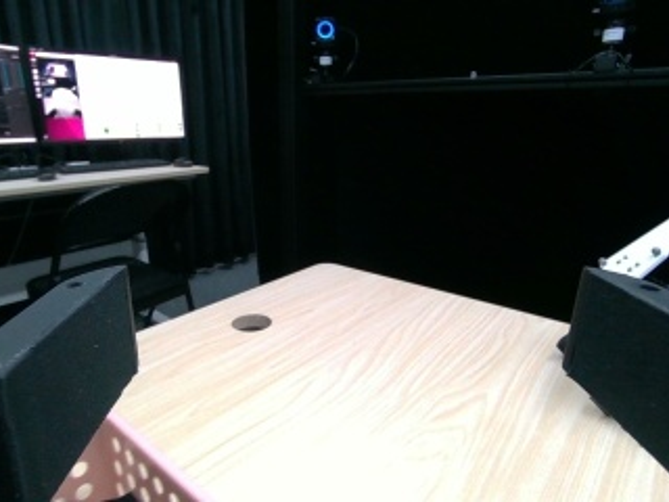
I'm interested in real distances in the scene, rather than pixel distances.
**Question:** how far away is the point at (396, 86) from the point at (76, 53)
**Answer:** It comes to 1.28 m.

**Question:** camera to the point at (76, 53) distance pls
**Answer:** About 1.74 m.

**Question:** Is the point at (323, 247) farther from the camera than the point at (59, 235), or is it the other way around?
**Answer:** The point at (323, 247) is farther.

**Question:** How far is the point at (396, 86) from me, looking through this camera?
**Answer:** It's roughly 1.46 m from the lens.

